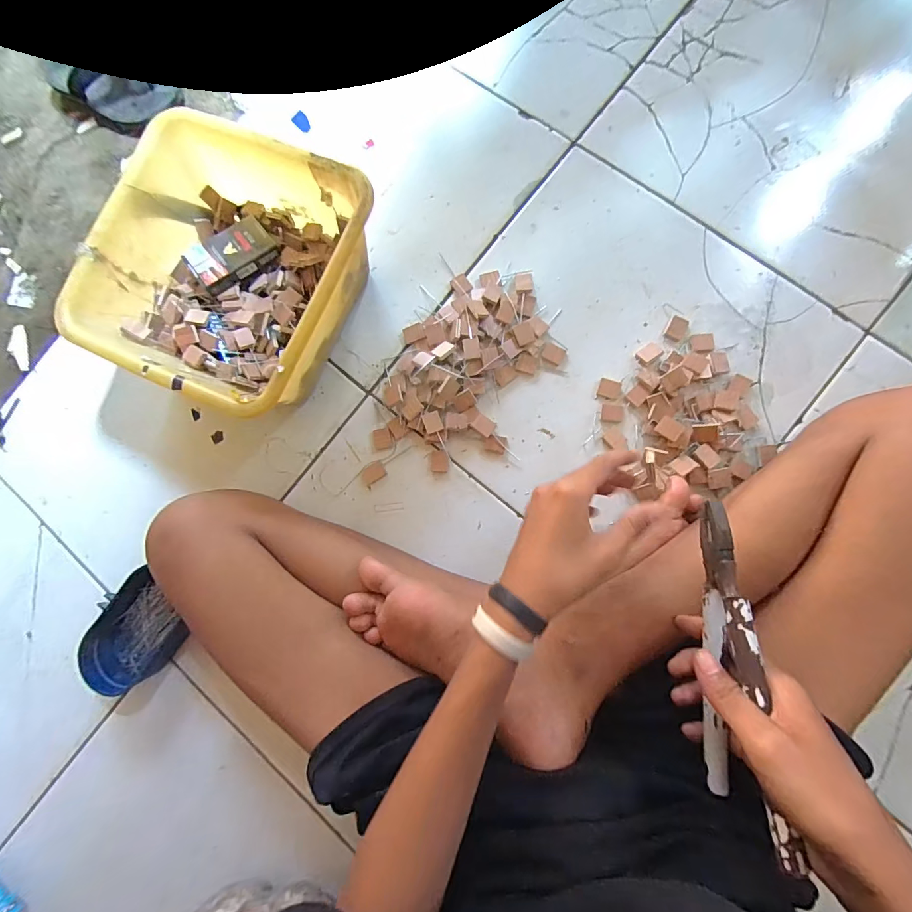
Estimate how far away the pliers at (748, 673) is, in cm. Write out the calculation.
Edge pixels: (704, 501), (786, 873)
Actual size across the line of sight ≈ 27.3 cm
Size in the image = √((786 - 704)² + (873 - 501)²) = 381 px
Focal length ≈ 420 px
Distance from the camera = focal length · actual size / size in the image = 420 · 27.3 / 381 = 30.1 cm
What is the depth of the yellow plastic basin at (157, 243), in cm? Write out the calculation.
Edge pixels: (277, 139), (159, 386)
Actual size across the line of sight ≈ 30.9 cm
Size in the image = √((277 - 159)² + (386 - 139)²) = 274 px
Distance from the camera = focal length · actual size / size in the image = 420 · 30.9 / 274 = 47.4 cm
